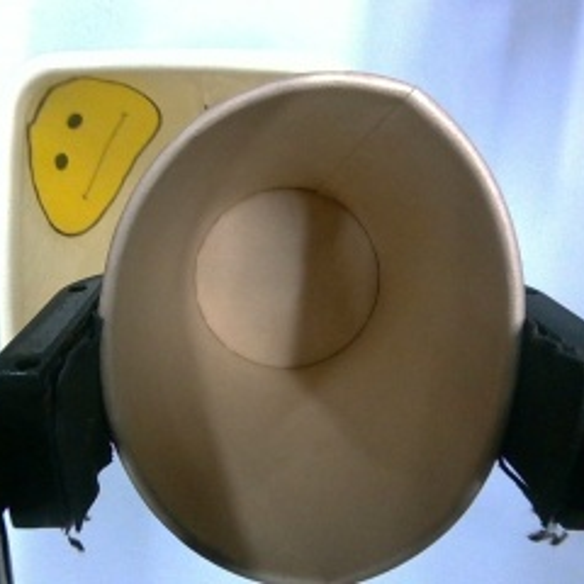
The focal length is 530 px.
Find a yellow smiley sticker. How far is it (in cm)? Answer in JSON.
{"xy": [93, 127], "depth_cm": 26.2}
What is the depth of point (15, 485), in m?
0.068
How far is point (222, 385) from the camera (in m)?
0.120
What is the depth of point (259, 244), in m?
0.137
